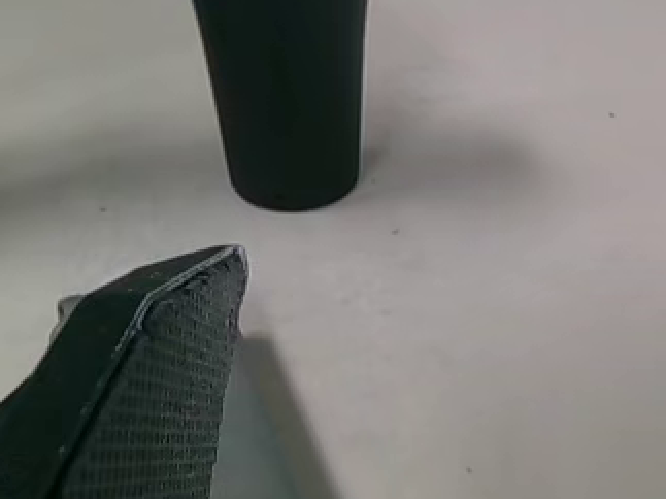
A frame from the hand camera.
| point (x=419, y=217) z-depth | 36.5 cm |
| nearer to lens (point (x=485, y=349) / point (x=421, y=143)) | point (x=485, y=349) |
| sensor-to-point (x=545, y=454) distance | 25.1 cm |
| camera depth of point (x=394, y=475) | 25.1 cm |
| point (x=67, y=165) distance from viewpoint | 41.4 cm |
| d(point (x=545, y=454), point (x=60, y=188)) | 25.8 cm |
| point (x=60, y=188) depth value | 39.8 cm |
